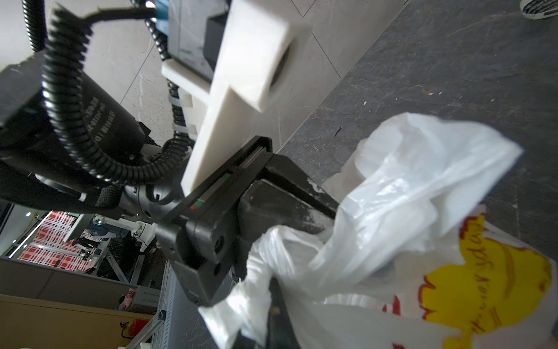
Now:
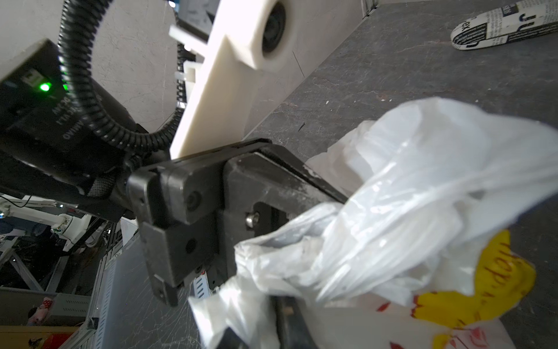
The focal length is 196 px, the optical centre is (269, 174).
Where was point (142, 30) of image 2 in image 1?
hidden
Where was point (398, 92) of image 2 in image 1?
[449, 83]
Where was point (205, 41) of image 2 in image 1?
moved
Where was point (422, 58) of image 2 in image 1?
[481, 37]
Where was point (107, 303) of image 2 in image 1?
[172, 298]
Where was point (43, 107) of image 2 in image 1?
moved
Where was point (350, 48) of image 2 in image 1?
[389, 40]
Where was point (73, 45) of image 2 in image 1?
moved
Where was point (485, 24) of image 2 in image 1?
out of view
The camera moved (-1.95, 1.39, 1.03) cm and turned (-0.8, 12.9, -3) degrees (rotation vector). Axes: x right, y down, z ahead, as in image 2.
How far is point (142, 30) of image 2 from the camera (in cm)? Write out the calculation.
Match in image 1: hidden, so can't triangulate
Depth by eye ≈ 45.2 cm
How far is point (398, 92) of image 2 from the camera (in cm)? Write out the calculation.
Match in image 1: (449, 83)
Lens distortion: small
With the camera's turn undone = (449, 83) rotated by (0.8, -12.9, 3) degrees = (385, 101)
Disparity in x = 385 - 398 = -13 px
Pixels from centre = 385 - 269 = 116 px
Depth = (focal length * move right - pixels from centre * move ahead) / disparity = (196 * (-1.95) - 116 * 1.03) / (-13) = (-382.2 - 119.48) / (-13) = -501.68 / (-13) = 38.6 cm
